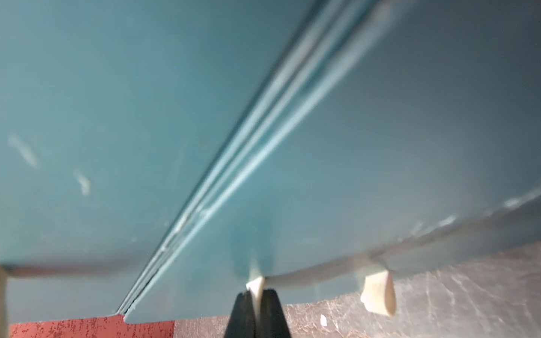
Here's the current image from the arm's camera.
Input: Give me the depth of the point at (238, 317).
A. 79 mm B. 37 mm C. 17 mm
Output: A. 79 mm
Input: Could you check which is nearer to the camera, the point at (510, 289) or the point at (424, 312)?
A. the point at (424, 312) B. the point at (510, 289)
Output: B. the point at (510, 289)
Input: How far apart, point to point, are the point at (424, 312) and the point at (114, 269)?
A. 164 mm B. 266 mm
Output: A. 164 mm
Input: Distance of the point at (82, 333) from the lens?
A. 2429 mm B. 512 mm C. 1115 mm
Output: B. 512 mm
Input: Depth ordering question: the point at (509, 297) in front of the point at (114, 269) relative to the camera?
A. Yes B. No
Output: B. No
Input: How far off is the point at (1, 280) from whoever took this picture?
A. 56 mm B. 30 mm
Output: A. 56 mm
